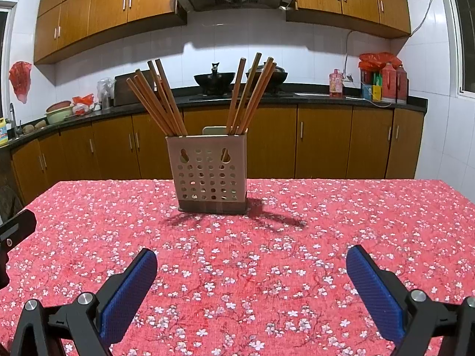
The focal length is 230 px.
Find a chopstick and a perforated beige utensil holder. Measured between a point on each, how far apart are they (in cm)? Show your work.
Chopstick: at (235, 120), depth ≈ 32.9 cm
Perforated beige utensil holder: at (210, 184), depth ≈ 38.3 cm
Offset in the image plane ≈ 10.4 cm
Depth offset = 38.3 - 32.9 = 5.4 cm
Total distance = √(offset in the image plane² + depth offset²) = √(10.4² + 5.4²) = 11.7 cm
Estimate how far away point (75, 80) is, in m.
1.67
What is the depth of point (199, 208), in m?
0.40
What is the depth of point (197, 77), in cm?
151.8
